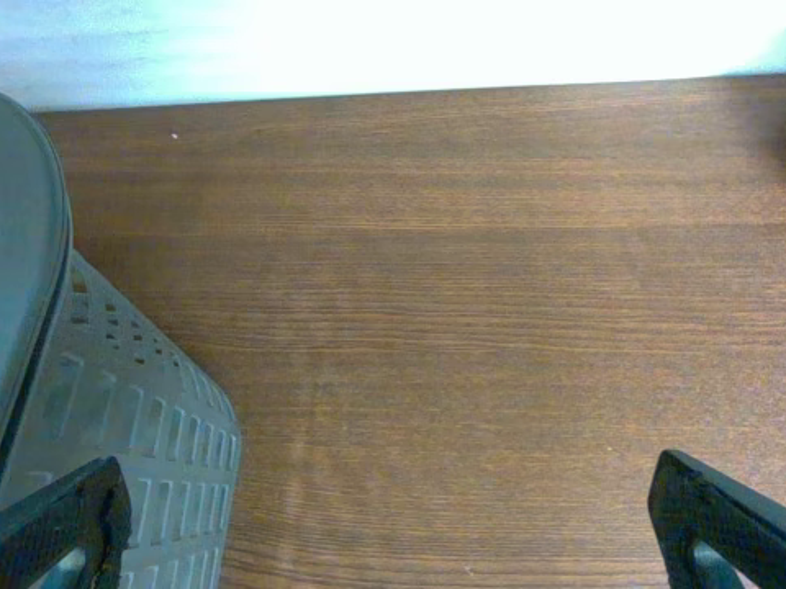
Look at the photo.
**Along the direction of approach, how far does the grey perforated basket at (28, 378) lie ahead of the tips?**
Around 4.4 cm forward.

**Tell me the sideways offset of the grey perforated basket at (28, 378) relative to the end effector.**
Approximately 9.5 cm left.

